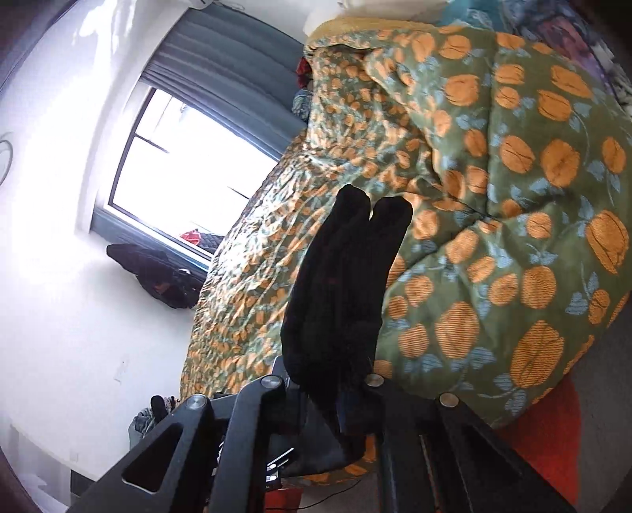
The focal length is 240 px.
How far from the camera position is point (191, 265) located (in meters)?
2.748

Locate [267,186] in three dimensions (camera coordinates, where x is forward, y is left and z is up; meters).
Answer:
(1.517, 0.341, 0.570)

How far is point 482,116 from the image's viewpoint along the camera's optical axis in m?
0.172

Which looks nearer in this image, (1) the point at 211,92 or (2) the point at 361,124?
(2) the point at 361,124

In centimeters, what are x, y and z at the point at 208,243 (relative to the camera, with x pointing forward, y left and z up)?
(313.7, 154.0, 40.7)

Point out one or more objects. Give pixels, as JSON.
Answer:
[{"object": "black pants", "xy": [343, 284]}, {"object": "window", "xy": [189, 166]}]

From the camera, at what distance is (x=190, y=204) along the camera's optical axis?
2.705 meters

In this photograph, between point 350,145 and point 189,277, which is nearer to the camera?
point 350,145

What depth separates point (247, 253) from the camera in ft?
3.494

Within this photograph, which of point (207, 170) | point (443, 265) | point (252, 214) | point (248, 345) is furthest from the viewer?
point (207, 170)

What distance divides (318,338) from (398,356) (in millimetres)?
188

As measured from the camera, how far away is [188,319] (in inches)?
102.03

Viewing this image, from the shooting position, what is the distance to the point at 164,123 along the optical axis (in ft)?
6.424

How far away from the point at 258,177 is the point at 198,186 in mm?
767

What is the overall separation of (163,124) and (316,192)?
8.510 feet

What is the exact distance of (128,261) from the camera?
215.2cm

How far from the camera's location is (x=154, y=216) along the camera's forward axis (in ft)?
8.616

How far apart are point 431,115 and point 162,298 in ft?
9.669
